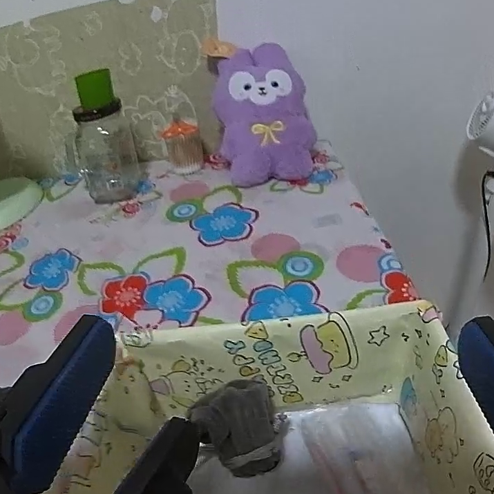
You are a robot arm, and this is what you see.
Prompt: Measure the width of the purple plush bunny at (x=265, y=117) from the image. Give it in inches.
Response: 5.1 inches

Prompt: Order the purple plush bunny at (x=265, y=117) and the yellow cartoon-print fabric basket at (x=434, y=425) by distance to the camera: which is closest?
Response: the yellow cartoon-print fabric basket

